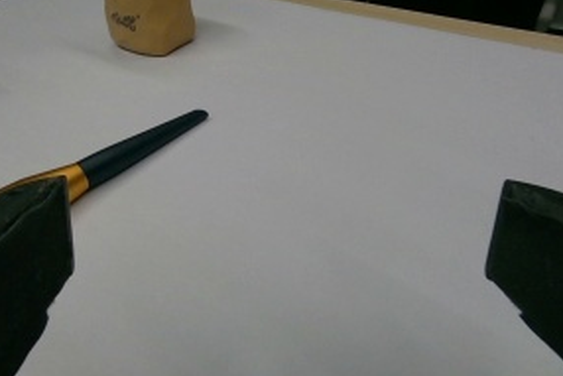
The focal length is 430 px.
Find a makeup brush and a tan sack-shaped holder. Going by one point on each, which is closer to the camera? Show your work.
Makeup brush: pixel (87, 172), depth ≈ 24.9 cm
Tan sack-shaped holder: pixel (150, 20), depth ≈ 37.3 cm
Compare the depths: 24.9 < 37.3
Closer: makeup brush
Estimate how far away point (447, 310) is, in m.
0.18
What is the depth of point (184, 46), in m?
0.41
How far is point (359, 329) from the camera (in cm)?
17.7
